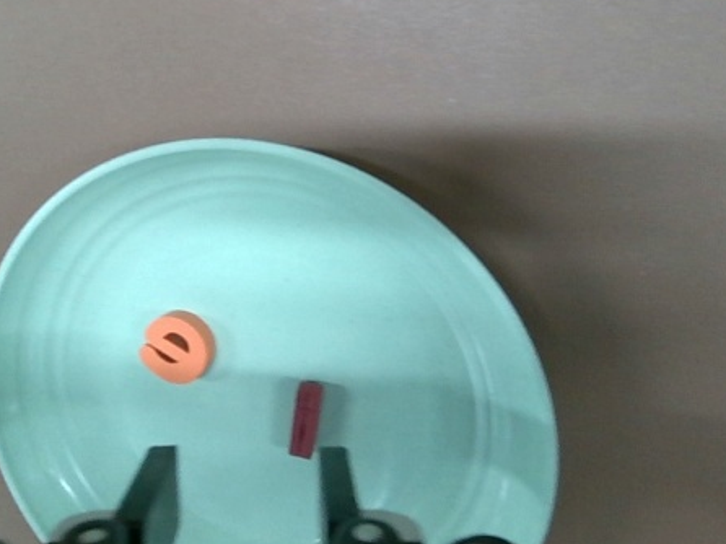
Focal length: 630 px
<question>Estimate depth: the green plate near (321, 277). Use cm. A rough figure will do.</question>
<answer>Close to 21 centimeters.</answer>
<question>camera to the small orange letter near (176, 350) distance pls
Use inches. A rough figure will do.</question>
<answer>The depth is 9 inches.</answer>
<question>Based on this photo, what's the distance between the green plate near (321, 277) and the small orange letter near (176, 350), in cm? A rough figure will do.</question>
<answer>roughly 6 centimeters</answer>
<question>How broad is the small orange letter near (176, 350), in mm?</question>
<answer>Looks like 25 millimeters.</answer>
